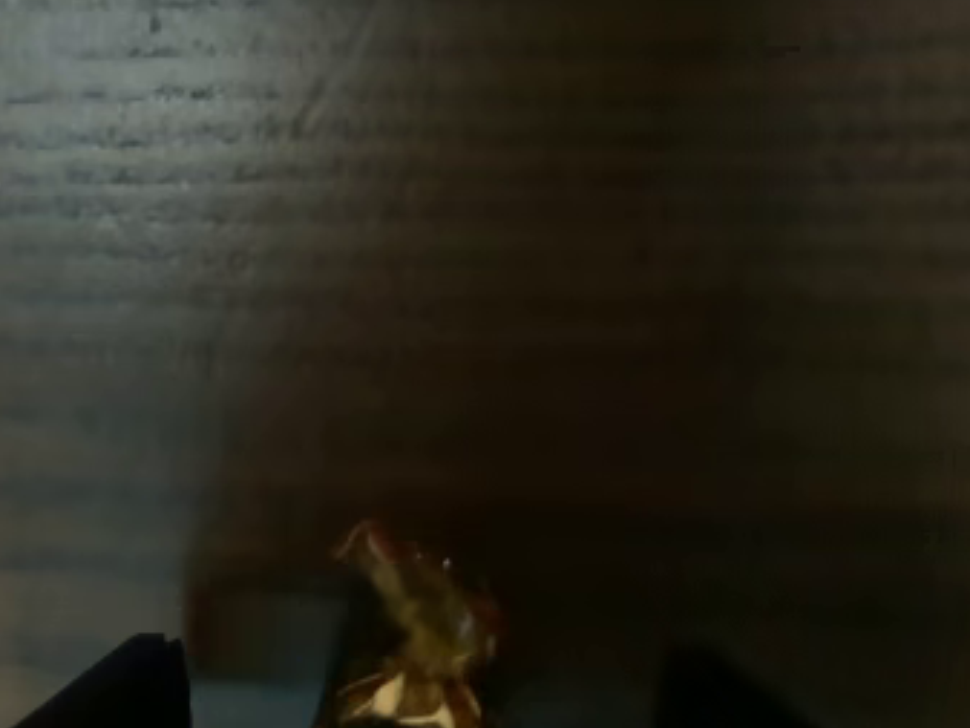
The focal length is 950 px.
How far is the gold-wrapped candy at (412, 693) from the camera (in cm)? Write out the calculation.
Physical size ≈ 1.6 cm
Edge pixels: (326, 693), (482, 693)
Apparent size = 482 − 326 = 156 px
Depth = focal length × physical size / apparent size = 950 × 1.6 / 156 = 9.7 cm
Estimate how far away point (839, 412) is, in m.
0.095
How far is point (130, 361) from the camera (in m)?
0.095
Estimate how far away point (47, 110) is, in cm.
8.9
